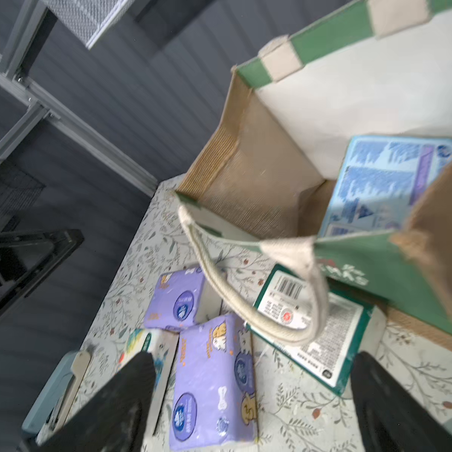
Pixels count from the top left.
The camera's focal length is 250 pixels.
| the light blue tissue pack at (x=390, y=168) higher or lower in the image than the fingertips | higher |
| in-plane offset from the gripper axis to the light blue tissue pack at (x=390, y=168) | right: 12.6cm / up: 2.3cm |
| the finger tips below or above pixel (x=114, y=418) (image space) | above |
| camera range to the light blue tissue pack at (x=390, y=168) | 24.0cm |
